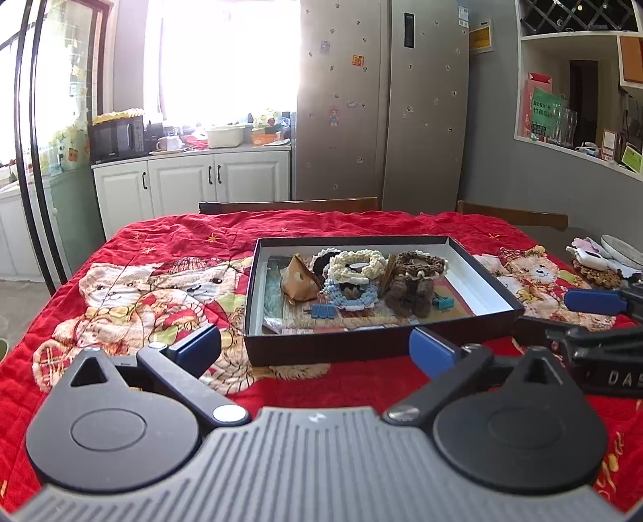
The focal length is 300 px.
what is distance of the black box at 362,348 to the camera 27.6 cm
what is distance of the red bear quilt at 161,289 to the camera 38.1 cm
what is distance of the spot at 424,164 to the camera 145.6 cm
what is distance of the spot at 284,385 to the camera 25.3 cm
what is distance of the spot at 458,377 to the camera 7.4 cm
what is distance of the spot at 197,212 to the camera 178.2 cm
